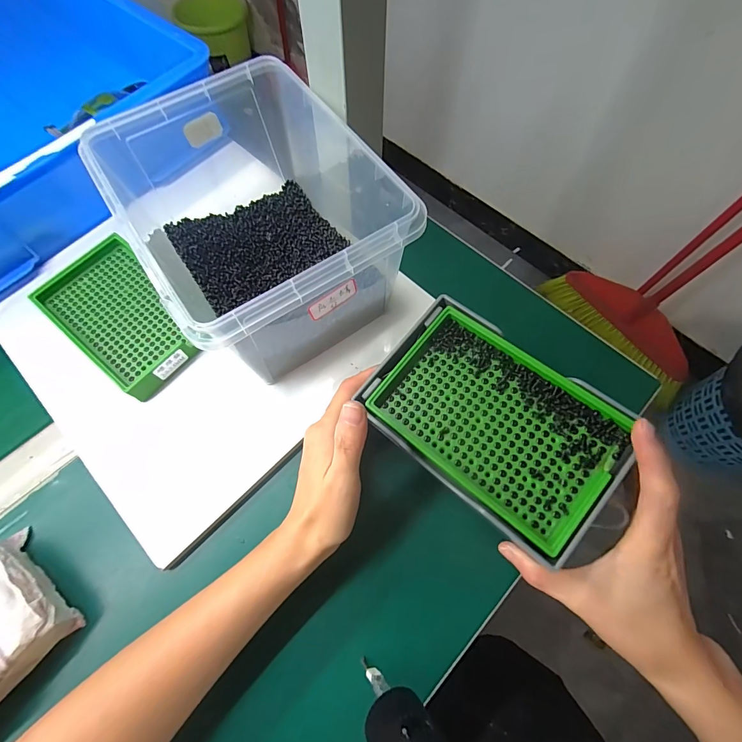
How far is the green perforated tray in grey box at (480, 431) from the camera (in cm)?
23.7
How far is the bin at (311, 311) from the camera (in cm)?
29.2
